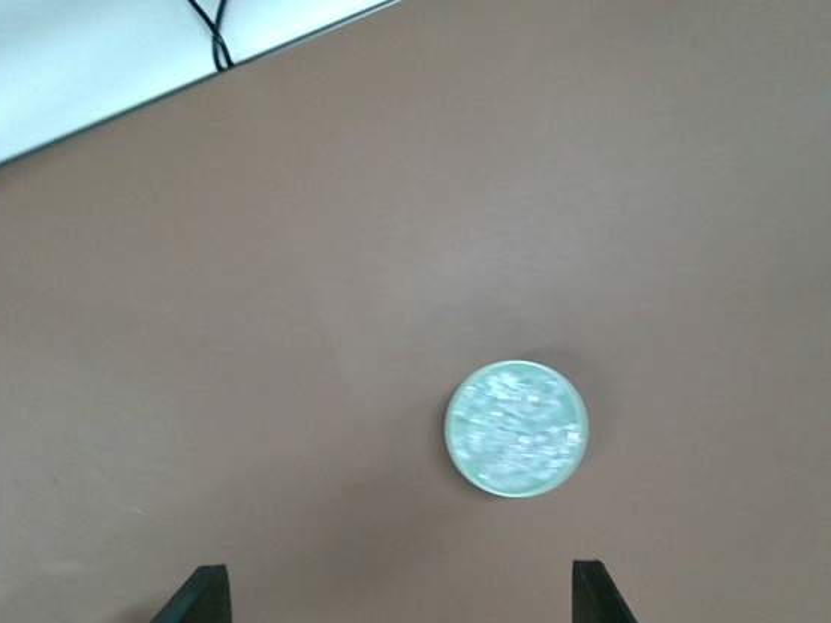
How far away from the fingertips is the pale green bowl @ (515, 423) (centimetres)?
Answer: 42.3 cm
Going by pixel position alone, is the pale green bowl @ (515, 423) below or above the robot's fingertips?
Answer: above
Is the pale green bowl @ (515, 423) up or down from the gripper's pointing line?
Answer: down
